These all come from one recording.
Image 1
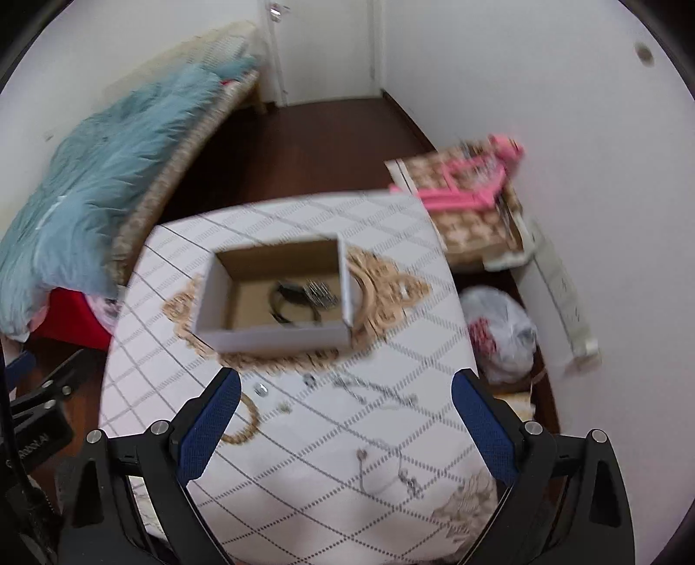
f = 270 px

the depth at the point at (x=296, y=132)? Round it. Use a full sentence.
The point at (x=296, y=132) appears at a camera distance of 1.6 meters.
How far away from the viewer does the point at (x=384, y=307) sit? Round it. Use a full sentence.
The depth of the point at (x=384, y=307) is 0.4 meters.
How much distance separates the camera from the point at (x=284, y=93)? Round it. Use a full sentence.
The point at (x=284, y=93) appears at a camera distance of 1.8 meters.
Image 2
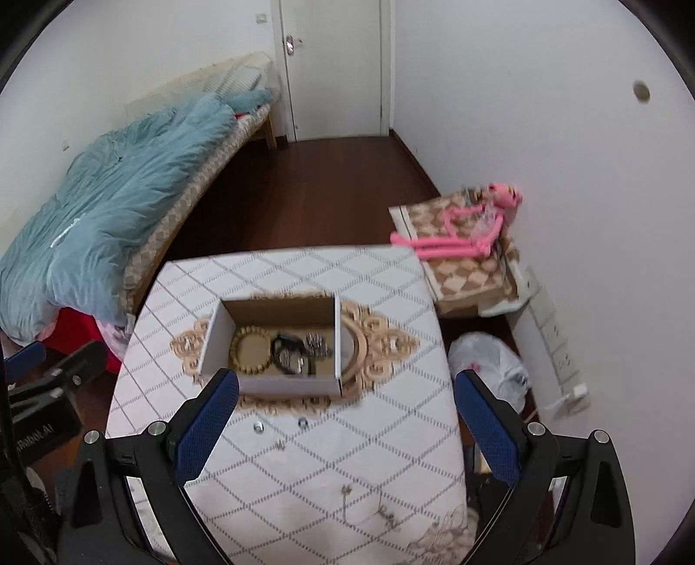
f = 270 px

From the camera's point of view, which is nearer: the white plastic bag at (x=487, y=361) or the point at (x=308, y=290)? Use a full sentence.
Of the white plastic bag at (x=487, y=361) and the point at (x=308, y=290), the one in front from the camera's view is the point at (x=308, y=290).
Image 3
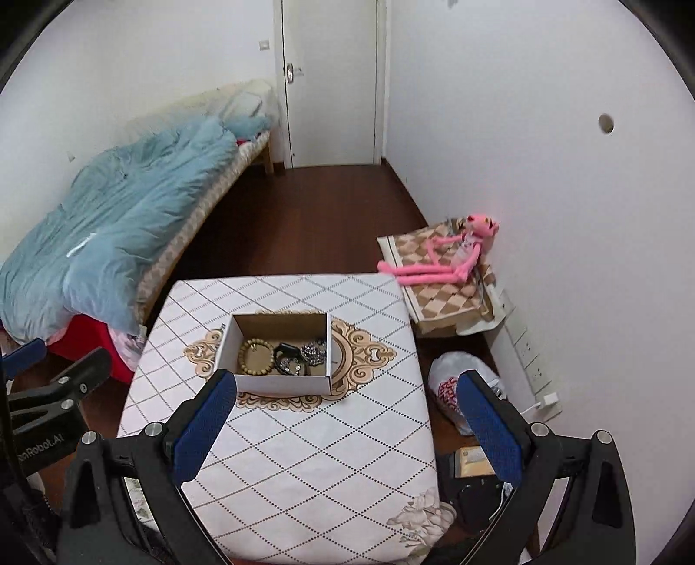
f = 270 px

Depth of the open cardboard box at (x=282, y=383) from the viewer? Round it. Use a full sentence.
The open cardboard box at (x=282, y=383) has a depth from the camera of 0.4 meters.
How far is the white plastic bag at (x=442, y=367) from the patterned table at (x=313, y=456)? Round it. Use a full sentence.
In the real scene, the white plastic bag at (x=442, y=367) and the patterned table at (x=313, y=456) are separated by 0.6 meters, point to point.
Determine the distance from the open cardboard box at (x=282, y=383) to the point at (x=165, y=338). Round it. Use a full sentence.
Between the open cardboard box at (x=282, y=383) and the point at (x=165, y=338), the distance is 0.3 meters.
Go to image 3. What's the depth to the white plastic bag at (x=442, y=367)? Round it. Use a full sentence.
The white plastic bag at (x=442, y=367) appears at a camera distance of 0.8 meters.
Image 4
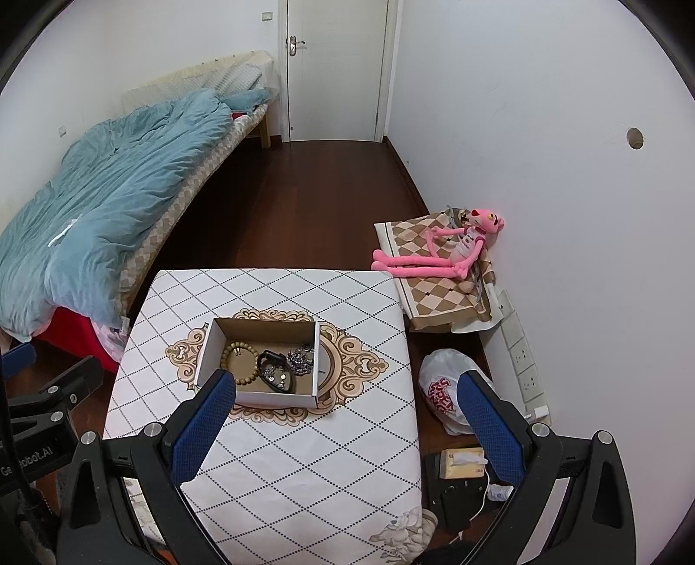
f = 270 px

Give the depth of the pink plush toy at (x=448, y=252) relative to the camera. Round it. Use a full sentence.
The depth at the pink plush toy at (x=448, y=252) is 1.0 meters.
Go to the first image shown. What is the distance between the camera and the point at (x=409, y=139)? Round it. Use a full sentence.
In camera coordinates, the point at (x=409, y=139) has a depth of 1.4 meters.
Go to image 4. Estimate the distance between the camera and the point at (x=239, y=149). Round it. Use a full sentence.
The point at (x=239, y=149) appears at a camera distance of 2.1 meters.
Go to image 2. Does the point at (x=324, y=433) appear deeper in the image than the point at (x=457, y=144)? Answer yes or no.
No.
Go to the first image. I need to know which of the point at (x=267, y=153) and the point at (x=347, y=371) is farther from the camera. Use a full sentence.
Of the pair the point at (x=267, y=153) and the point at (x=347, y=371), the one farther out is the point at (x=267, y=153).
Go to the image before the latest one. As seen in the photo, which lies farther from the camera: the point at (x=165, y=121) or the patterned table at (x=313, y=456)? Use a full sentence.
Seen from the camera, of the point at (x=165, y=121) and the patterned table at (x=313, y=456) the further one is the point at (x=165, y=121).
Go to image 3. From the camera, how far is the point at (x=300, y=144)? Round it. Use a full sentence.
The camera is separated from the point at (x=300, y=144) by 2.2 meters.
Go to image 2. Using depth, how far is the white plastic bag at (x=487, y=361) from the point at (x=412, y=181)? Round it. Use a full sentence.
A straight line from the white plastic bag at (x=487, y=361) to the point at (x=412, y=181) would be 1.3 meters long.
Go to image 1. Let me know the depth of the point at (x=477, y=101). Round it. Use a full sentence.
From the look of it, the point at (x=477, y=101) is 0.7 meters from the camera.
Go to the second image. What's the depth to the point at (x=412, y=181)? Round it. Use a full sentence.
Looking through the camera, the point at (x=412, y=181) is about 1.6 meters away.
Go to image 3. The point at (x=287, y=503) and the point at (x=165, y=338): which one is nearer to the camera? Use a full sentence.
Between the point at (x=165, y=338) and the point at (x=287, y=503), the nearer to the camera turns out to be the point at (x=287, y=503).
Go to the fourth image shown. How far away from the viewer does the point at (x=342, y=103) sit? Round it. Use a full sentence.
Measured from the camera, the point at (x=342, y=103) is 1.9 meters away.
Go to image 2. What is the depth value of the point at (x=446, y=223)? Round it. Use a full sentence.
The point at (x=446, y=223) is at a depth of 0.9 meters.
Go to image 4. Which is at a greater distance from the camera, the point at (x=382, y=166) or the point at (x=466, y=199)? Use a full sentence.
Between the point at (x=382, y=166) and the point at (x=466, y=199), the object deeper in the scene is the point at (x=382, y=166).
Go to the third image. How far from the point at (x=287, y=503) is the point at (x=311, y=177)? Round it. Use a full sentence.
Measured in 3D, the distance from the point at (x=311, y=177) to the point at (x=287, y=503) is 2.3 meters.
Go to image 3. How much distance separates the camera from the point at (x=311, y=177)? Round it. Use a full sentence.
The range from the camera to the point at (x=311, y=177) is 2.2 meters.
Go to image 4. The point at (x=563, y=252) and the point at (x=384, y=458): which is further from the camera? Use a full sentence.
In terms of distance to the camera, between the point at (x=563, y=252) and the point at (x=384, y=458) the larger belongs to the point at (x=563, y=252).
